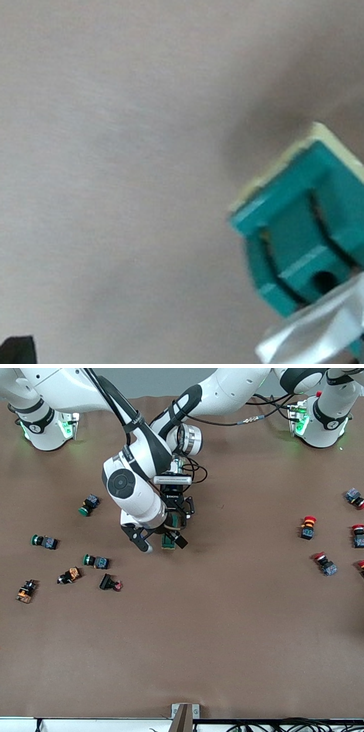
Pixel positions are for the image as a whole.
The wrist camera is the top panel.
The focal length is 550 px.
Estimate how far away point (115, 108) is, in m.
0.212
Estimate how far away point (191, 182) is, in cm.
21.7
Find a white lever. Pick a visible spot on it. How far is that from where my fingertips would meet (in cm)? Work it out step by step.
Where the fingertips would meet: pixel (198, 343), depth: about 16.4 cm
White lever: pixel (323, 328), depth: about 15.6 cm
Ahead = object depth - fingertip depth = 15.6 - 16.4 = -0.8 cm
Right of the fingertips: about 3.6 cm
Down from the fingertips: about -0.7 cm
Straight-line distance = sqrt(ahead^2 + right^2 + down^2) = sqrt((-0.8)^2 + 3.6^2 + (-0.7)^2) = 3.8 cm
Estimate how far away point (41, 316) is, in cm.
25.8
